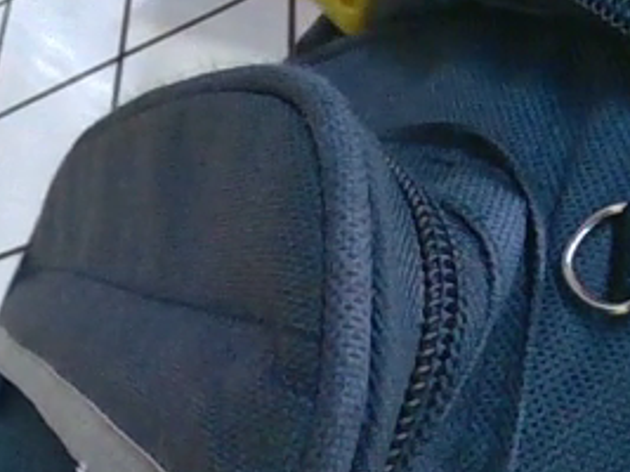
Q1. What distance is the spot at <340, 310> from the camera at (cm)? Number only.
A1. 8.6

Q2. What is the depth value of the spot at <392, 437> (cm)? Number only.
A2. 8.9

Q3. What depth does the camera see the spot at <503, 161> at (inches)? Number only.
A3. 4.6

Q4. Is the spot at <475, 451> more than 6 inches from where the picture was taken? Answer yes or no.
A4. No

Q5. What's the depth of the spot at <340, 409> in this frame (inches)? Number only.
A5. 3.2

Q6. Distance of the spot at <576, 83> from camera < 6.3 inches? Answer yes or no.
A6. Yes

